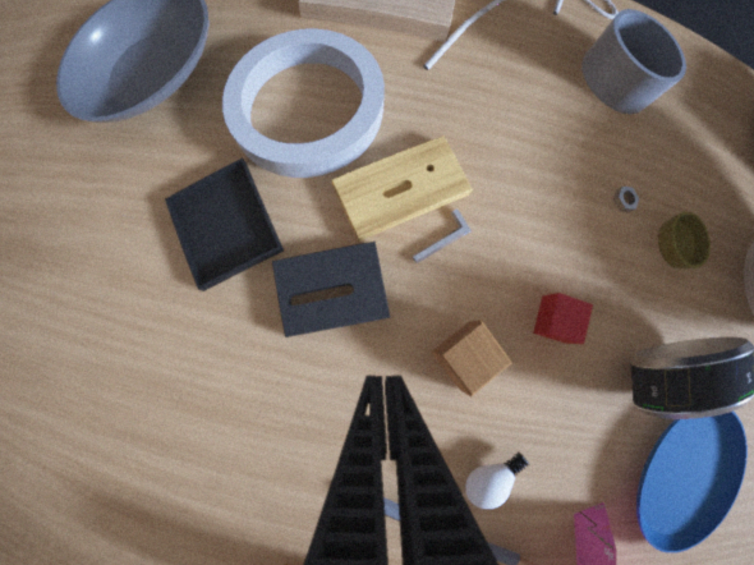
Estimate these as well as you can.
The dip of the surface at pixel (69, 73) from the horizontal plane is 68 deg.
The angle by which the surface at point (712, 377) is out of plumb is 61 deg.
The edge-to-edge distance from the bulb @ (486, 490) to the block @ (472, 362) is 0.05 m.
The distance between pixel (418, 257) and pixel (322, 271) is 0.06 m.
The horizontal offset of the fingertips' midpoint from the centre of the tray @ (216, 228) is 0.12 m.
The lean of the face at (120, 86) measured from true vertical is 90 deg.
